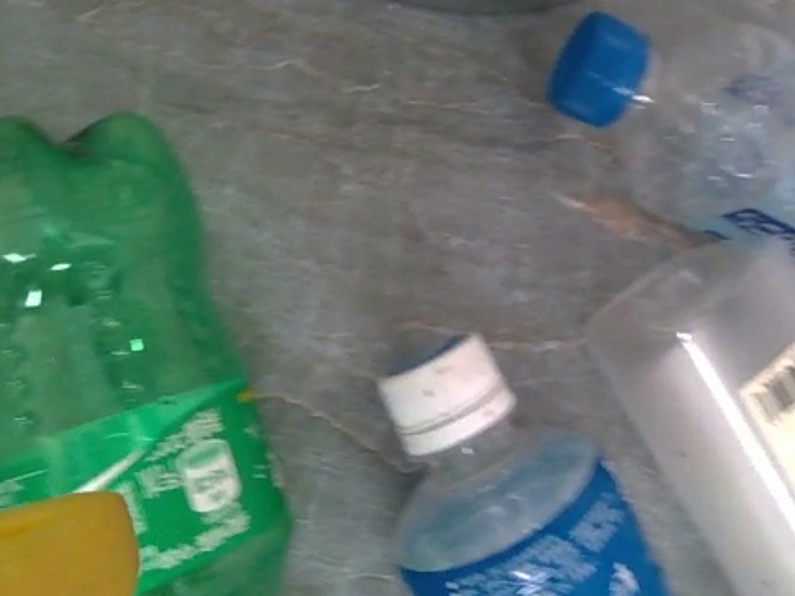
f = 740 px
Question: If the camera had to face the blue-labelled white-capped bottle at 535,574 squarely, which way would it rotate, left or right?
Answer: Right.

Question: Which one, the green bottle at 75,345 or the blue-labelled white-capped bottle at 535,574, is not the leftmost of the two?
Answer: The blue-labelled white-capped bottle.

